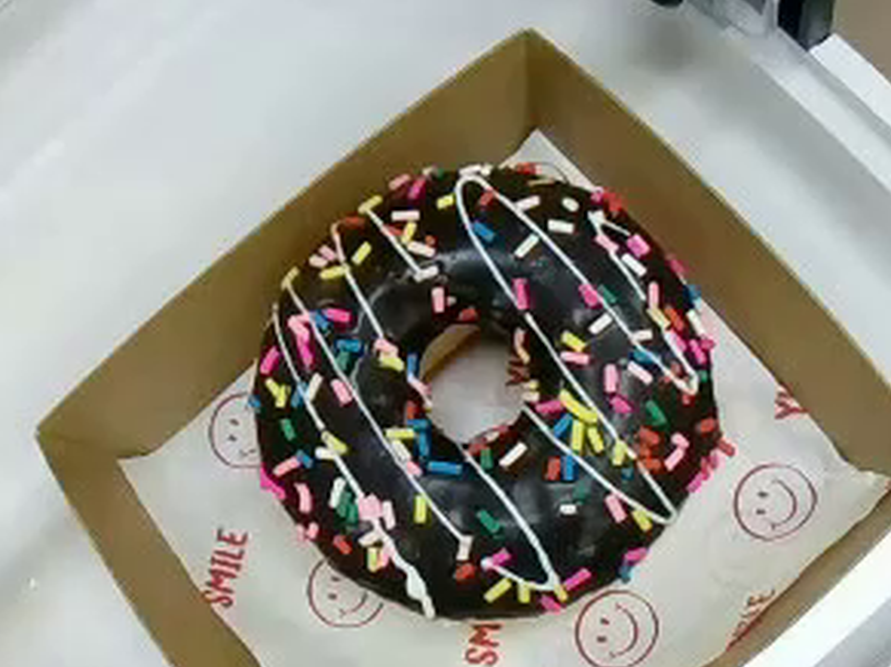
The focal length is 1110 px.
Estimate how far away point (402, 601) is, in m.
0.218
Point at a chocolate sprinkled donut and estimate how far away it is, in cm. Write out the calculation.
Position in the image: (506, 524)
Edge pixels: (322, 550), (651, 238)
Size in pixels = sqrt((651 - 322)^2 + (550 - 238)^2) = 453 px
Actual size: about 8.9 cm
Depth = focal length * actual size / size in pixels = 1110 * 8.9 / 453 = 21.8 cm
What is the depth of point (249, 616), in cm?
24.6
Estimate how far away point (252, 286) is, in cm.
24.0
